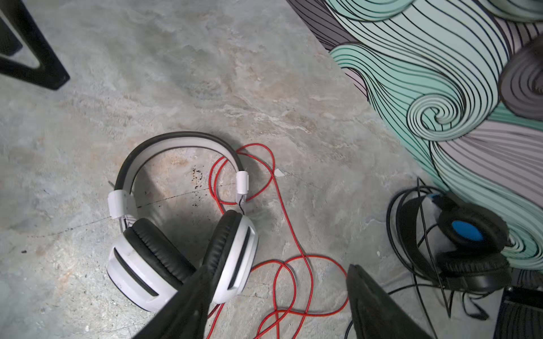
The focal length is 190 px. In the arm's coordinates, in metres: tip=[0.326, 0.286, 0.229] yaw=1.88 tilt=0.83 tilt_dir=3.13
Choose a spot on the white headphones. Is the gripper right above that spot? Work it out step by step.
White headphones: pixel (150, 269)
Going straight down, the gripper lands at: (239, 251)
Error right in the picture ~ -0.083 m
Error up in the picture ~ -0.011 m
Picture right, in the arm's axes = (cos(yaw), sin(yaw)) = (cos(1.88), sin(1.88)) = (-0.304, 0.953)
Picture up, in the arm's axes = (-sin(yaw), cos(yaw)) = (-0.953, -0.304)
Move = error right * picture right + error up * picture up = -0.083 * (-0.304, 0.953) + (-0.011) * (-0.953, -0.304) = (0.036, -0.076) m
Target = tip + move = (0.326, 0.286) + (0.036, -0.076) = (0.362, 0.210) m
Length of the move = sqrt(0.036**2 + (-0.076)**2) = 0.084 m
Lined up (within 0.02 m)? 0.084 >= 0.02, so no
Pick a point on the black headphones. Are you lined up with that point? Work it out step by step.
Black headphones: pixel (474, 267)
Going straight down, the gripper lands at: (239, 251)
Error right in the picture ~ 0.422 m
Error up in the picture ~ -0.042 m
Picture right, in the arm's axes = (cos(yaw), sin(yaw)) = (cos(1.88), sin(1.88)) = (-0.304, 0.953)
Picture up, in the arm's axes = (-sin(yaw), cos(yaw)) = (-0.953, -0.304)
Move = error right * picture right + error up * picture up = 0.422 * (-0.304, 0.953) + (-0.042) * (-0.953, -0.304) = (-0.088, 0.415) m
Target = tip + move = (0.326, 0.286) + (-0.088, 0.415) = (0.238, 0.701) m
Length of the move = sqrt((-0.088)**2 + 0.415**2) = 0.424 m
Lined up (within 0.02 m)? 0.424 >= 0.02, so no
